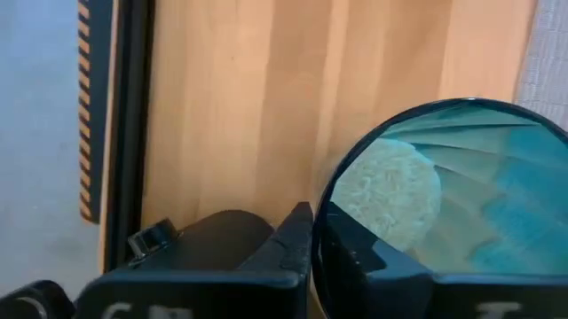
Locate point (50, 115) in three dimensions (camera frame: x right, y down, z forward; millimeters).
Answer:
(-214, -43, 257)

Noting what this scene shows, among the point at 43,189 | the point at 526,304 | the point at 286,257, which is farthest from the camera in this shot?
the point at 43,189

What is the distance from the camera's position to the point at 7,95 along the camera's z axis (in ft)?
0.847

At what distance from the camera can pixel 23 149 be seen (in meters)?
0.262

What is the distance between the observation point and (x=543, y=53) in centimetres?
22.3

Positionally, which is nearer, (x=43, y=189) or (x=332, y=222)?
(x=332, y=222)

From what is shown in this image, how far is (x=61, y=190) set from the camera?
0.263 metres

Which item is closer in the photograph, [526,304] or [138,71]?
[526,304]

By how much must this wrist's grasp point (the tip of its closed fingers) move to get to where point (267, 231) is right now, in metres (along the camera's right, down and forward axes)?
(-0.025, 0.035, 0.117)

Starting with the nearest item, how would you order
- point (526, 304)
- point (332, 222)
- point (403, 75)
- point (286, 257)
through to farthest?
point (526, 304), point (286, 257), point (332, 222), point (403, 75)

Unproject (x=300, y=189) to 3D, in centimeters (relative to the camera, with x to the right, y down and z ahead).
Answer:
(1.2, 2.3, 24.7)

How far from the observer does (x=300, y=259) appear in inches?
2.50

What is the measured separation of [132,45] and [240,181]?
143 millimetres

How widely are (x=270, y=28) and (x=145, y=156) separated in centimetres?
15.4

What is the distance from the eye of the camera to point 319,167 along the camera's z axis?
0.244m

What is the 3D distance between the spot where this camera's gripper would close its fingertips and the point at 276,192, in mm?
140

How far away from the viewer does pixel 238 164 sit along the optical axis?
248mm

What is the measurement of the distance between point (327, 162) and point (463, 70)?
0.132 meters

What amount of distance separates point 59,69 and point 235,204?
0.646 feet

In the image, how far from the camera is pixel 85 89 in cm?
25.2

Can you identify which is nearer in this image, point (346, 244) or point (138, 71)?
point (346, 244)

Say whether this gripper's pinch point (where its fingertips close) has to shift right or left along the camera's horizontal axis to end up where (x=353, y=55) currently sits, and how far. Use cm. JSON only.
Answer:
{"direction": "right", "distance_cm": 4.5}

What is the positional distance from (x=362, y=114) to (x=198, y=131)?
0.459ft

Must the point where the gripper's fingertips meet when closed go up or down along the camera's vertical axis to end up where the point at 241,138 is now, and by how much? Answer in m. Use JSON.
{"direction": "up", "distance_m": 0.040}

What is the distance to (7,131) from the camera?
261mm

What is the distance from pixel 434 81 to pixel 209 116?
0.188 meters

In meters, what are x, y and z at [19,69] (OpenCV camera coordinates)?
(-0.239, -0.084, 0.255)
